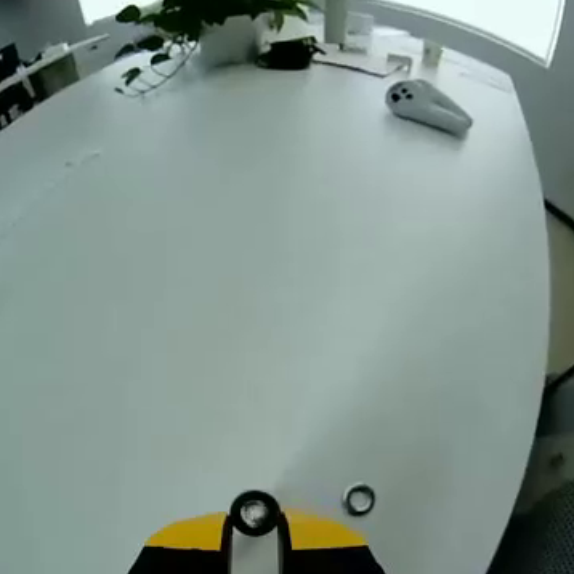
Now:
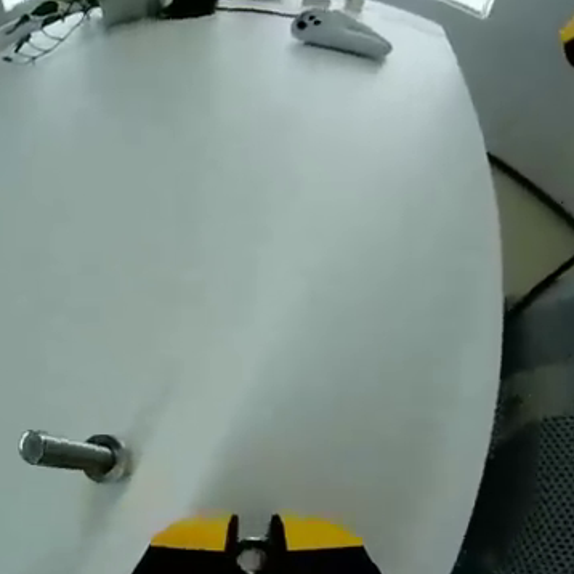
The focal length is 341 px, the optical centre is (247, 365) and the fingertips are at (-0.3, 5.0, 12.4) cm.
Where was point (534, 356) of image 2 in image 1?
[568, 424]
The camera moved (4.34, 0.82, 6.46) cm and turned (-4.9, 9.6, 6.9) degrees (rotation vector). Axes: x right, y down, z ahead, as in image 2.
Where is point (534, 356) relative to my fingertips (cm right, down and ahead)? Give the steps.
In image 1: (568, 424)
Lens distortion: too large to triangulate
Depth by eye ≈ 14.8 cm
Right of the camera ≈ 16.9 cm
Down from the camera ≈ -0.5 cm
Offset = (right, down, depth) − fingertips = (16.9, -0.5, 14.8) − (-0.3, 5.0, 12.4) = (17.2, -5.5, 2.4) cm
Between the fingers? no
